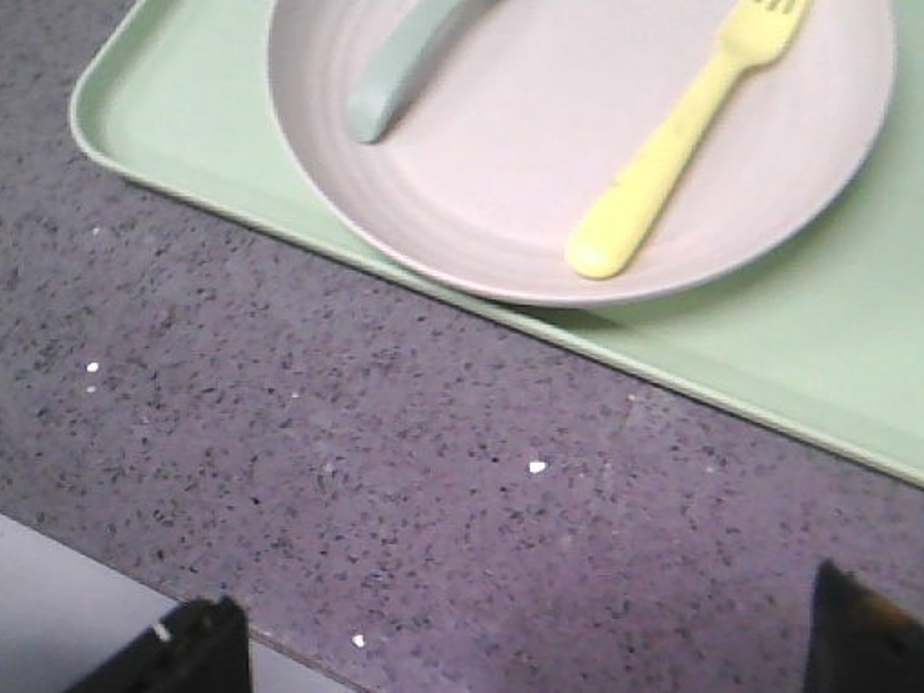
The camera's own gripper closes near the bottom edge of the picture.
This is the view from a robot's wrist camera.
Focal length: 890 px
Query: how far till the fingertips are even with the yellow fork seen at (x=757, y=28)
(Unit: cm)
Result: 28.3
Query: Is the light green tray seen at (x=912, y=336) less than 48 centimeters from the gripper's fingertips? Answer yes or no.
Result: yes
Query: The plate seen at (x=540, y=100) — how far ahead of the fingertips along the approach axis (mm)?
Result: 274
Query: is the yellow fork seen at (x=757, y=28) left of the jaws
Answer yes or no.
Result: no
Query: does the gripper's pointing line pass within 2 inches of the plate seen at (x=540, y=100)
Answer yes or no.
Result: no
